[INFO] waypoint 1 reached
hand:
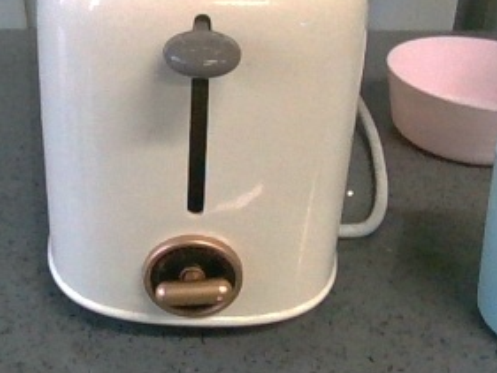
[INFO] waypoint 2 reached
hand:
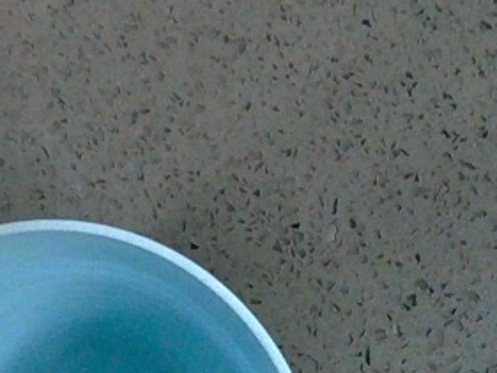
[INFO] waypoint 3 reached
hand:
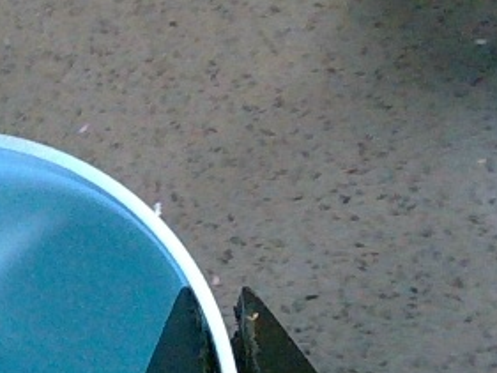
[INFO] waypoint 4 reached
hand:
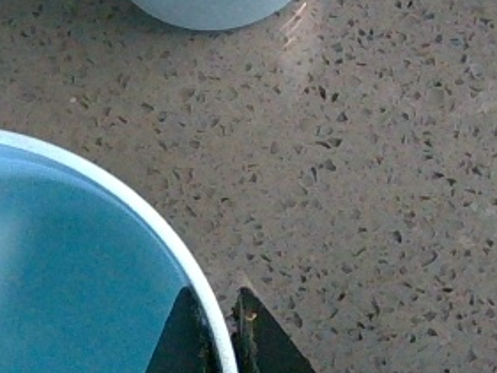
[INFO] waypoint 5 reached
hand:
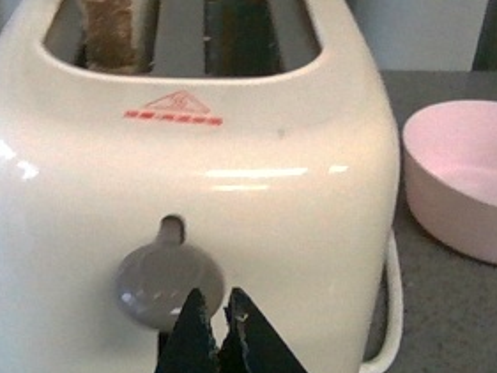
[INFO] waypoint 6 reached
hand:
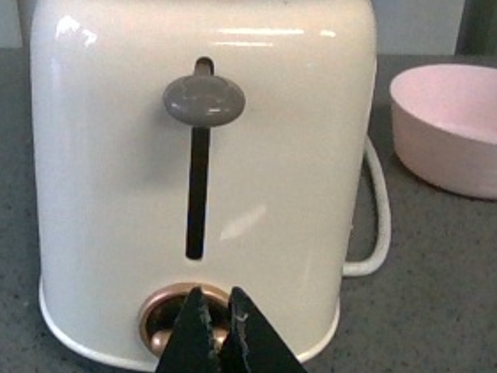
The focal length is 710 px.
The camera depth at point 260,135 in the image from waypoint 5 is 174 millimetres.
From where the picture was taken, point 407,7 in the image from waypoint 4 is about 181 millimetres away.
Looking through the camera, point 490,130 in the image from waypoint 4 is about 178 millimetres away.
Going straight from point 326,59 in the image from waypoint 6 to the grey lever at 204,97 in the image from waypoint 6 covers 52 millimetres.
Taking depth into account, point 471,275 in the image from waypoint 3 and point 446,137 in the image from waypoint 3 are 42 millimetres apart.
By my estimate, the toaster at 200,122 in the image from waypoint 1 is 245 millimetres from the camera.
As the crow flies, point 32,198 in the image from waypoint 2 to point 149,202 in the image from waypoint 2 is 32 millimetres.
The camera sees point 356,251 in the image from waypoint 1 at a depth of 377 millimetres.
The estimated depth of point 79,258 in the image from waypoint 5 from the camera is 174 millimetres.
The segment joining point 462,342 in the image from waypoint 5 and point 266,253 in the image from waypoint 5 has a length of 209 millimetres.
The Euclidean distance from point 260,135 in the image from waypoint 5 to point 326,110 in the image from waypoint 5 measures 22 millimetres.
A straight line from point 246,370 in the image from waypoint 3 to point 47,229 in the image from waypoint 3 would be 80 millimetres long.
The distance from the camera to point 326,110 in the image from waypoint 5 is 186 millimetres.
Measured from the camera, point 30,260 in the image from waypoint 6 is 359 millimetres away.
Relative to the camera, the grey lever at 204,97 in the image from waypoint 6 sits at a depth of 200 millimetres.
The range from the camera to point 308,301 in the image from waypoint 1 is 309 millimetres.
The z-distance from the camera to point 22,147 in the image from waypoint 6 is 464 millimetres.
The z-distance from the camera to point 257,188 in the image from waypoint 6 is 245 millimetres.
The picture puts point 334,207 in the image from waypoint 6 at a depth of 265 millimetres.
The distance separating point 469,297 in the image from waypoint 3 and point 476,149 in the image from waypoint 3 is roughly 45 millimetres.
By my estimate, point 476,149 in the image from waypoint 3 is 227 millimetres from the camera.
